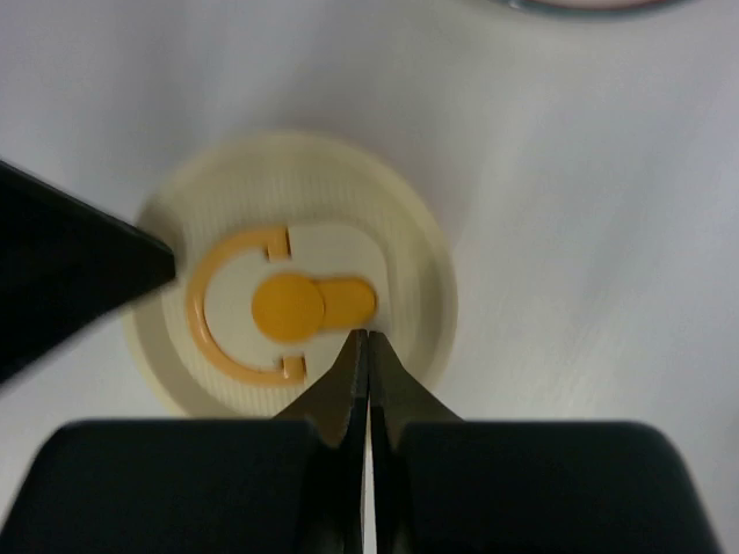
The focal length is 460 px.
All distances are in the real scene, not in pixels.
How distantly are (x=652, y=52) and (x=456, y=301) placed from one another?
0.146 m

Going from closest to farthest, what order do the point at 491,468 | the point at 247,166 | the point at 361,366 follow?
the point at 491,468 → the point at 361,366 → the point at 247,166

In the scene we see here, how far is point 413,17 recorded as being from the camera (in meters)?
0.196

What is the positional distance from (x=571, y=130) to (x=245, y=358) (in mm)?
167

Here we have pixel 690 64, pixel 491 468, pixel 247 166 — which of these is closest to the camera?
pixel 491 468

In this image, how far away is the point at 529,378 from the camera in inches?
8.58

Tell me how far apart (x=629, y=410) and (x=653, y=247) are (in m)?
0.080

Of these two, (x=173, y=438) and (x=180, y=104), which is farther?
(x=180, y=104)

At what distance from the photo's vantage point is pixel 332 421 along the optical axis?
0.252ft

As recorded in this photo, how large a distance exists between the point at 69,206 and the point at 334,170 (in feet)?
0.241

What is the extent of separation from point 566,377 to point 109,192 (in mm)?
235

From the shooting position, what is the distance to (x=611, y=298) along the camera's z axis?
21.0 cm

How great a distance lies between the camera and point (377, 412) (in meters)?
0.082

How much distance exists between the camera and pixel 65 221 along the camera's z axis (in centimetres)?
11.1

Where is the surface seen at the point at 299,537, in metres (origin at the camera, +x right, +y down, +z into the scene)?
(-0.006, 0.021, 0.037)

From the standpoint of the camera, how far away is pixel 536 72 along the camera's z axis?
0.197 m

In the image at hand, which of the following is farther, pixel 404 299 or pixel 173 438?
pixel 404 299

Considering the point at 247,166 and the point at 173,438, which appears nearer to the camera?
the point at 173,438

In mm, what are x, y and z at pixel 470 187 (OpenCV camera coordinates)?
(46, -41, 206)

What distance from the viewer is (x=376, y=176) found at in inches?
5.69

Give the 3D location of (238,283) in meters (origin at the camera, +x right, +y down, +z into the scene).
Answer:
(-0.043, 0.002, 0.151)

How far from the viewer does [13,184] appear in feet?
0.323

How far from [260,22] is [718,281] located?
0.783 feet
